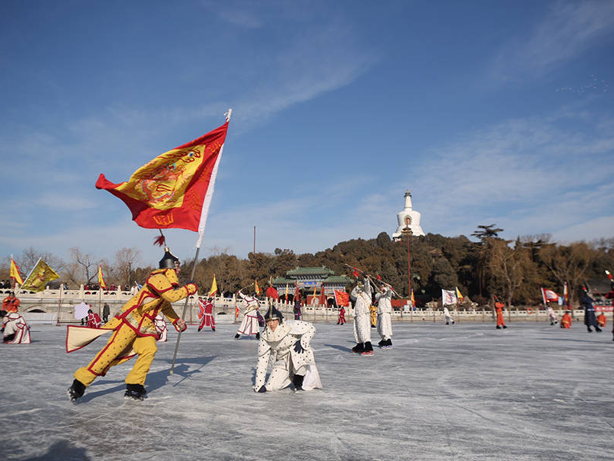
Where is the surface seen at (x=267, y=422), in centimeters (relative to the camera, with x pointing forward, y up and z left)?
(425, -202, 42)

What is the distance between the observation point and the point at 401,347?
12.8 metres

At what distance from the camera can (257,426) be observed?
407 cm

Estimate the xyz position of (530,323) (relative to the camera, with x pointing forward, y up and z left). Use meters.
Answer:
(33.56, -7.91, -18.94)

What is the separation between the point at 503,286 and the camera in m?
48.8

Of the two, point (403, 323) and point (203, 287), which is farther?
point (203, 287)

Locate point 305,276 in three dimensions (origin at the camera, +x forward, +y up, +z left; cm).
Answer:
(6334, -735, 28)

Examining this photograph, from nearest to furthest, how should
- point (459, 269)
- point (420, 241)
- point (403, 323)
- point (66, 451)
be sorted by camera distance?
point (66, 451), point (403, 323), point (459, 269), point (420, 241)

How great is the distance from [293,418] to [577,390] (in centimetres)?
441

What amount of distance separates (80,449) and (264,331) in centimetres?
307

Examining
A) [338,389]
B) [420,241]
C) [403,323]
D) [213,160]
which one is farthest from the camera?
[420,241]

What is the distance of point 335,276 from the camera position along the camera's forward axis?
6259 centimetres

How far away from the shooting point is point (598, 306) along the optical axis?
129 ft

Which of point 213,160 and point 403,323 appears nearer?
point 213,160

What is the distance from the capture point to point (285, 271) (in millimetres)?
67481

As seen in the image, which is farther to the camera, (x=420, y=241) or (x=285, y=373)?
(x=420, y=241)

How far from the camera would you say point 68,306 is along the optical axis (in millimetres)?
36480

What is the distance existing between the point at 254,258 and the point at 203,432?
60695 millimetres

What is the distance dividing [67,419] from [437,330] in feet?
73.3

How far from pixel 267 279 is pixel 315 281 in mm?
7344

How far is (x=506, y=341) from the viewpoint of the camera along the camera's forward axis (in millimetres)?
14931

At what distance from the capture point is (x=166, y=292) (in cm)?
551

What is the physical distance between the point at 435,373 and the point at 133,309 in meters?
5.46
